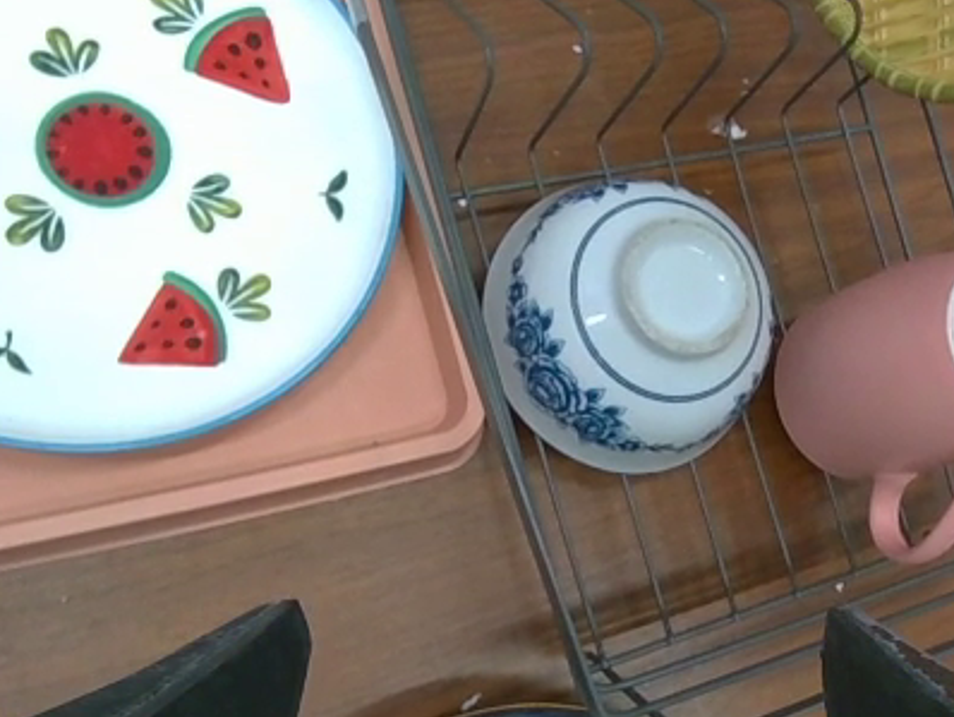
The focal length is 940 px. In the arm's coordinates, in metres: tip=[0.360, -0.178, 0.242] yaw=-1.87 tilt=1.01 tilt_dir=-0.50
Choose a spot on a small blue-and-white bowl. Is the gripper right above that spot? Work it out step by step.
Small blue-and-white bowl: at (626, 288)
Where the gripper would land: (408, 607)
Gap right in the image: about 0.061 m
Gap up in the image: about 0.109 m
Image right, in the arm's axes = (cos(yaw), sin(yaw)) = (cos(-1.87), sin(-1.87)) = (-0.295, -0.956)
Image up, in the arm's axes = (-sin(yaw), cos(yaw)) = (0.956, -0.295)
Move = gap right * image right + gap up * image up = 0.061 * (-0.295, -0.956) + 0.109 * (0.956, -0.295) = (0.086, -0.090) m
Goal = tip + move = (0.360, -0.178) + (0.086, -0.090) = (0.446, -0.268) m
Length of the move = sqrt(0.086^2 + (-0.090)^2) = 0.124 m
Lined up (within 0.02 m)? 0.124 >= 0.02, so no
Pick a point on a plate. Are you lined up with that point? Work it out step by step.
Plate: at (113, 173)
Where the gripper would land: (408, 607)
Gap right in the image: about -0.110 m
Gap up in the image: about 0.148 m
Image right, in the arm's axes = (cos(yaw), sin(yaw)) = (cos(-1.87), sin(-1.87)) = (-0.295, -0.956)
Image up, in the arm's axes = (-sin(yaw), cos(yaw)) = (0.956, -0.295)
Move = gap right * image right + gap up * image up = -0.110 * (-0.295, -0.956) + 0.148 * (0.956, -0.295) = (0.174, 0.061) m
Goal = tip + move = (0.360, -0.178) + (0.174, 0.061) = (0.534, -0.117) m
Length of the move = sqrt(0.174^2 + 0.061^2) = 0.184 m
Lined up (within 0.02 m)? 0.184 >= 0.02, so no
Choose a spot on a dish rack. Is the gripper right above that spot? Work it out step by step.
Dish rack: at (583, 32)
Where the gripper would land: (408, 607)
Gap right in the image: about 0.065 m
Gap up in the image: about 0.248 m
Image right, in the arm's axes = (cos(yaw), sin(yaw)) = (cos(-1.87), sin(-1.87)) = (-0.295, -0.956)
Image up, in the arm's axes = (-sin(yaw), cos(yaw)) = (0.956, -0.295)
Move = gap right * image right + gap up * image up = 0.065 * (-0.295, -0.956) + 0.248 * (0.956, -0.295) = (0.218, -0.135) m
Goal = tip + move = (0.360, -0.178) + (0.218, -0.135) = (0.578, -0.313) m
Length of the move = sqrt(0.218^2 + (-0.135)^2) = 0.256 m
Lined up (within 0.02 m)? 0.256 >= 0.02, so no
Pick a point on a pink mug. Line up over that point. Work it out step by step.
Pink mug: at (928, 365)
Where the gripper would land: (408, 607)
Gap right in the image: about 0.155 m
Gap up in the image: about 0.080 m
Image right, in the arm's axes = (cos(yaw), sin(yaw)) = (cos(-1.87), sin(-1.87)) = (-0.295, -0.956)
Image up, in the arm's axes = (-sin(yaw), cos(yaw)) = (0.956, -0.295)
Move = gap right * image right + gap up * image up = 0.155 * (-0.295, -0.956) + 0.080 * (0.956, -0.295) = (0.031, -0.172) m
Goal = tip + move = (0.360, -0.178) + (0.031, -0.172) = (0.391, -0.350) m
Length of the move = sqrt(0.031^2 + (-0.172)^2) = 0.175 m
Lined up already (within 0.02 m)? 0.175 >= 0.02, so no
